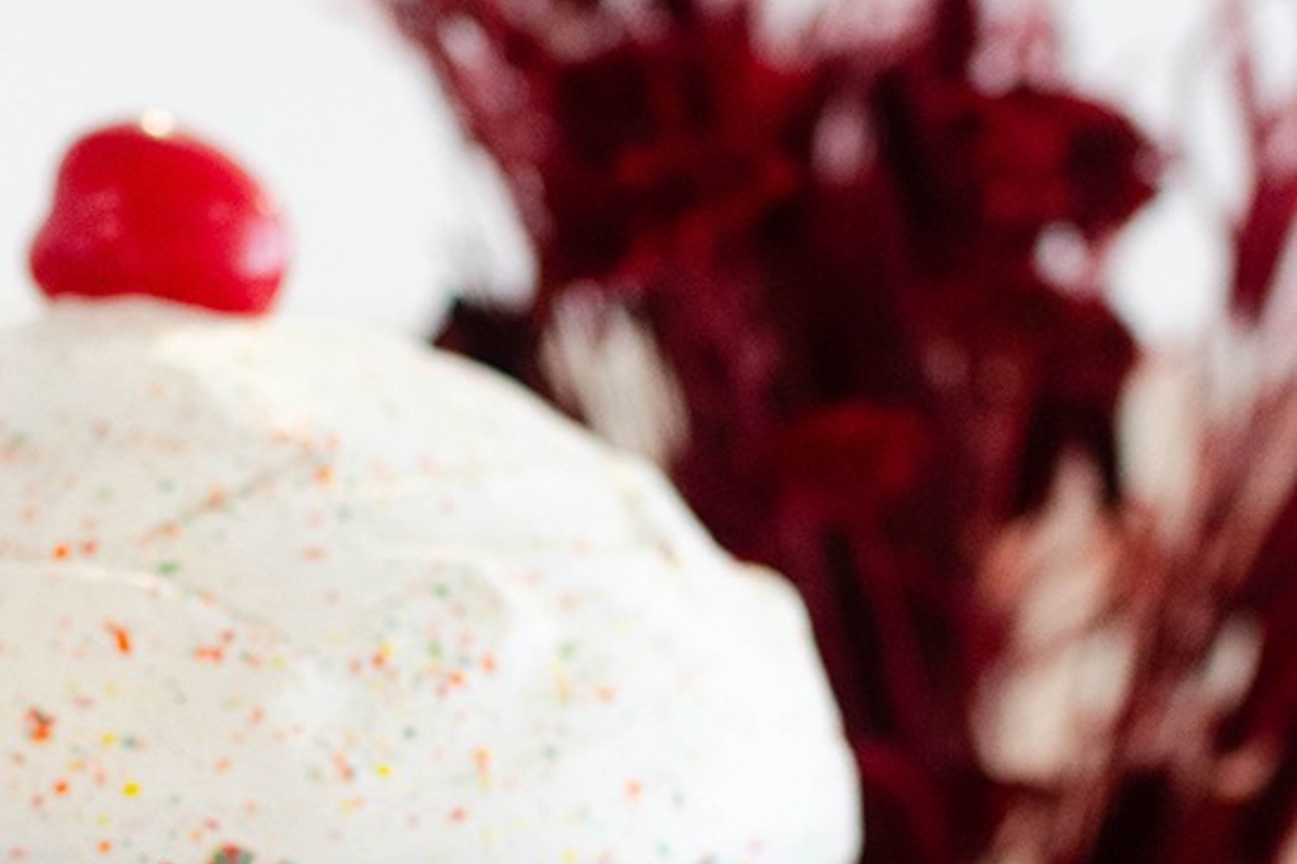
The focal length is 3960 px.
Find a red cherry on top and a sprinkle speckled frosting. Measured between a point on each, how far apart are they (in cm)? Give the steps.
Red cherry on top: pixel (162, 223), depth ≈ 68.9 cm
Sprinkle speckled frosting: pixel (327, 652), depth ≈ 62.8 cm
Gap in the image plane ≈ 7.9 cm
Depth gap = 68.9 - 62.8 = 6.1 cm
Straight-line distance = sqrt(gap in the image plane^2 + depth gap^2) = sqrt(7.9^2 + 6.1^2) = 10.0 cm
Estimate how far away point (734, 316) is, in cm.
86.0
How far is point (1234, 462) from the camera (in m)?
0.88
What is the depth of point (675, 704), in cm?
65.0
